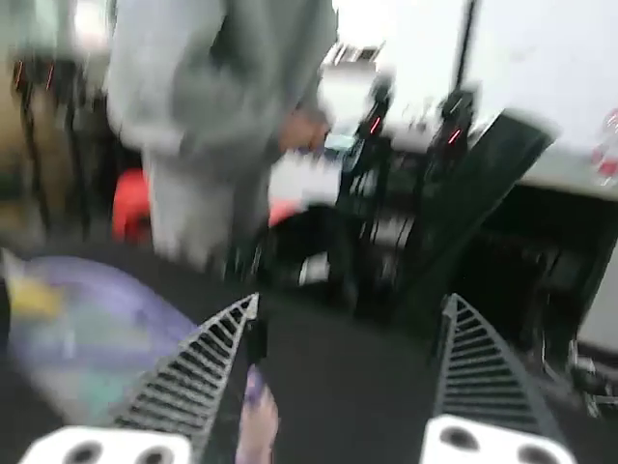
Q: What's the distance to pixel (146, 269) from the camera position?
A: Close to 23.4 inches.
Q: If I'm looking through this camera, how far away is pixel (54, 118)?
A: Its depth is about 86.3 inches.
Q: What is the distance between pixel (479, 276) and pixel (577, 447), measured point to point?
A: Around 54.8 inches.
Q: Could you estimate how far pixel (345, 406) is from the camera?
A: I'd say 16.1 inches.
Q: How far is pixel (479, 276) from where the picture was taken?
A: 66.8 inches.
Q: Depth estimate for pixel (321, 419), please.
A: It's 15.5 inches away.
